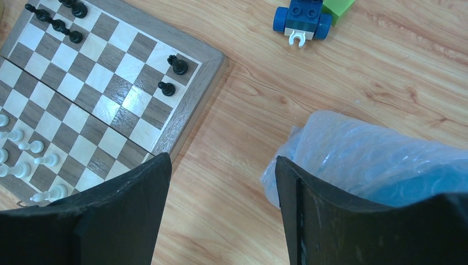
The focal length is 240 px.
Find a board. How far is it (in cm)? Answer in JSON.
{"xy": [98, 154], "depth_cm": 28.8}
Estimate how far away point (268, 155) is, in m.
0.28
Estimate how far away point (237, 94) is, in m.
0.29
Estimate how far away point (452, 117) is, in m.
0.25
